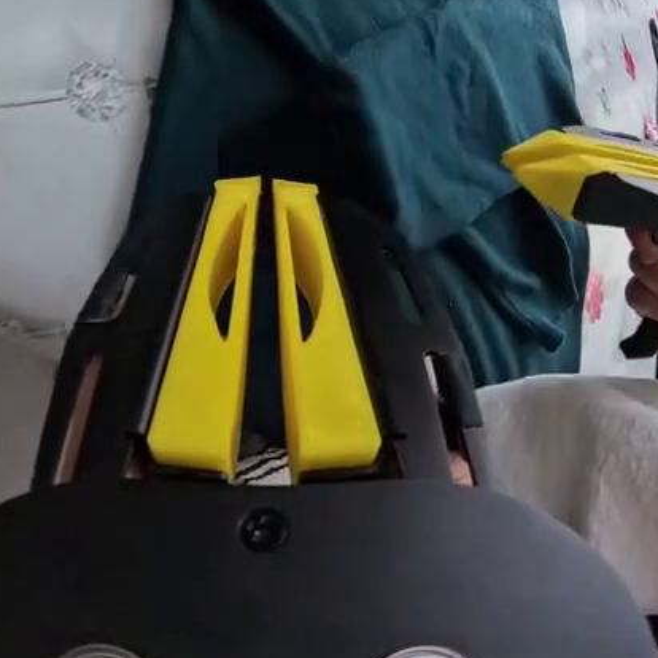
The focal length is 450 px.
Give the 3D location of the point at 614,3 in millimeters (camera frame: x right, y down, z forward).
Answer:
(828, -792, 857)

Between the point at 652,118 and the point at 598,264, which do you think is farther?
the point at 652,118

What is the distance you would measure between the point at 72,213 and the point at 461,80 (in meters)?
0.403

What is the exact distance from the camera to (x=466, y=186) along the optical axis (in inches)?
16.75

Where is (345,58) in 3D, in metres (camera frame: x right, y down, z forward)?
(0.018, -0.220, 0.321)

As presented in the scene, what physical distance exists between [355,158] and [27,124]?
9.28 inches

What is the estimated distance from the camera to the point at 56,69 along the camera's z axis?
20.7 cm

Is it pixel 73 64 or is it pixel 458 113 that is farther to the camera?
pixel 458 113

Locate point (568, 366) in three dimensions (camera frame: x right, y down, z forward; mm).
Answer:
(334, 70, 599)

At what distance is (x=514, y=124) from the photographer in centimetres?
46.2

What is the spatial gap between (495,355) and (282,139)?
32.6 cm

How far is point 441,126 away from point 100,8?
0.328 metres

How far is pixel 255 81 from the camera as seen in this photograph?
287 millimetres

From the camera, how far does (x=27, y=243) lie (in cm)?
22.2

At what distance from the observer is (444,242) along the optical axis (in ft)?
1.374

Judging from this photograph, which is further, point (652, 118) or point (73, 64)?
point (652, 118)

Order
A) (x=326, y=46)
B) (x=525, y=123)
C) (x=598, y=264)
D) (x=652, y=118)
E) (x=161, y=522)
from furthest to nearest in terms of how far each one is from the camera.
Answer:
(x=652, y=118) > (x=598, y=264) > (x=525, y=123) > (x=326, y=46) > (x=161, y=522)

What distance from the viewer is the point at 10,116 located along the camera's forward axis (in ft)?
0.645

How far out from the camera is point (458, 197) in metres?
0.416

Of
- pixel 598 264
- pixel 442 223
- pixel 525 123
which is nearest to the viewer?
pixel 442 223

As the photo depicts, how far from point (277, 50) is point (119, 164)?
15.7cm

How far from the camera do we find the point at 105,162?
0.238 m

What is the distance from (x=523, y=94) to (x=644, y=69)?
0.951m
